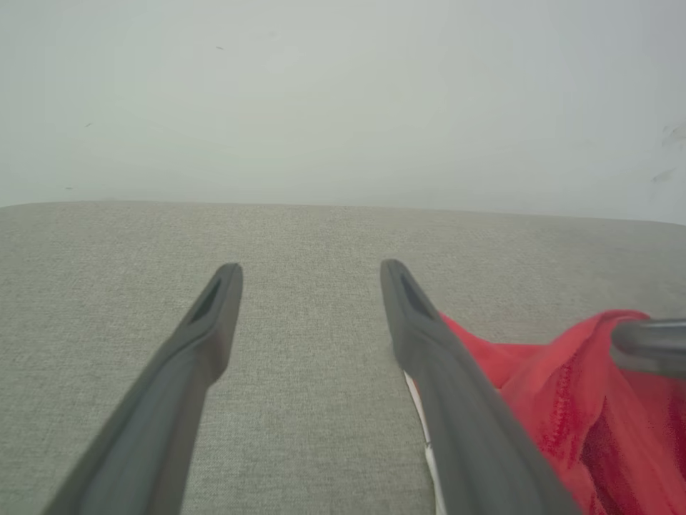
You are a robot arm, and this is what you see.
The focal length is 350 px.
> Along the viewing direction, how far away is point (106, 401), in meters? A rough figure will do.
around 0.20 meters
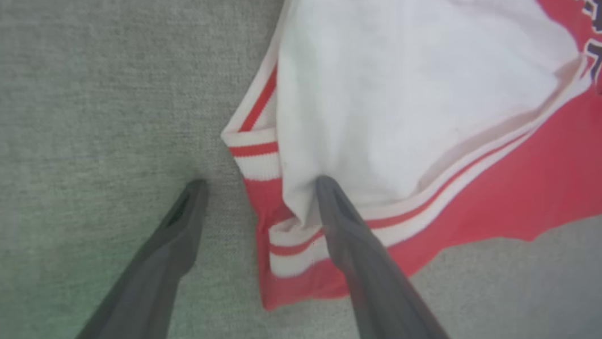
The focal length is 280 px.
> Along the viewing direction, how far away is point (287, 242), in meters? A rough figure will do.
around 0.10 meters
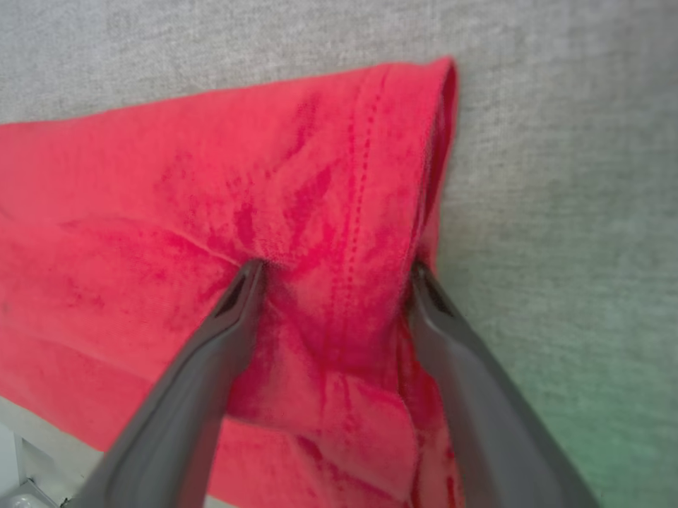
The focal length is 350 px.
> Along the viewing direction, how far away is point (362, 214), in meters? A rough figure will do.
around 0.08 meters
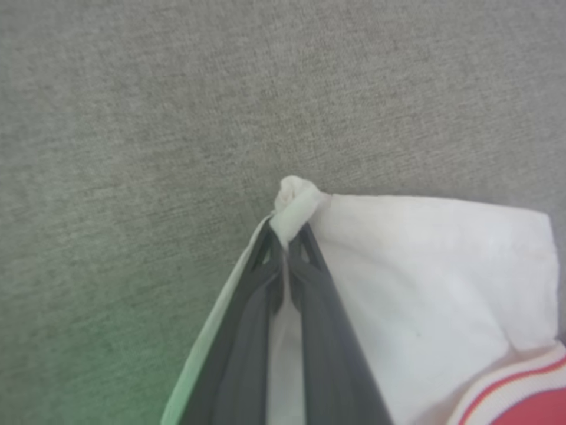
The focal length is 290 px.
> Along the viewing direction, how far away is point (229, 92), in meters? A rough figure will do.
around 0.09 meters
